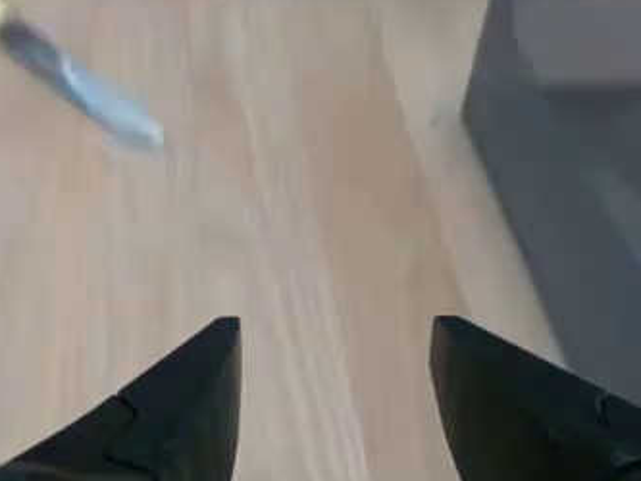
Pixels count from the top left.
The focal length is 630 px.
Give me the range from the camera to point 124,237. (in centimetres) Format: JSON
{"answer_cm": 22.7}

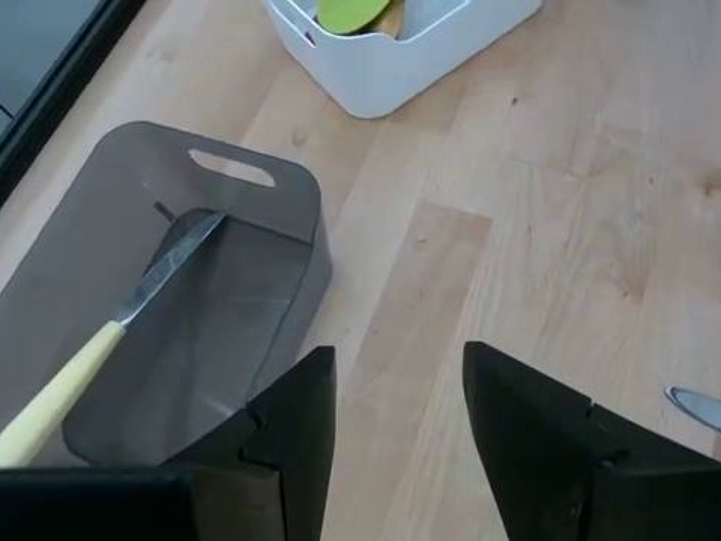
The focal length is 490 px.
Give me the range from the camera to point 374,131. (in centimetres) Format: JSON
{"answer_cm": 34.4}

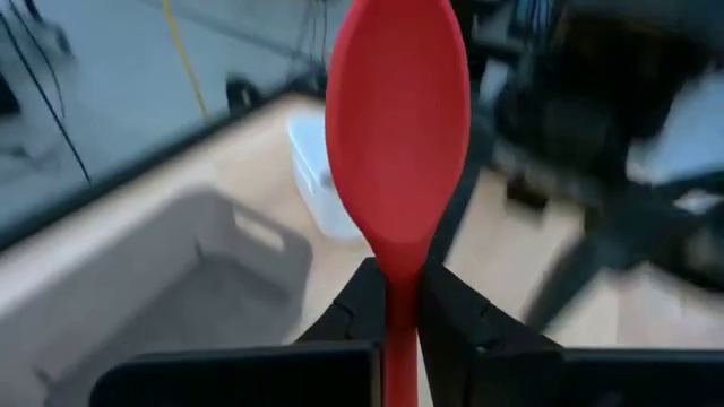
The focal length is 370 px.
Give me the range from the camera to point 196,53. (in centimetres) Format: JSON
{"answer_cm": 266.5}

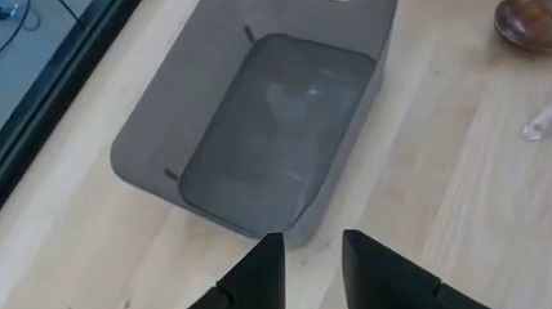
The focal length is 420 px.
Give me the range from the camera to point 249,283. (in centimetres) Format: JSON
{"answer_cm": 7.4}

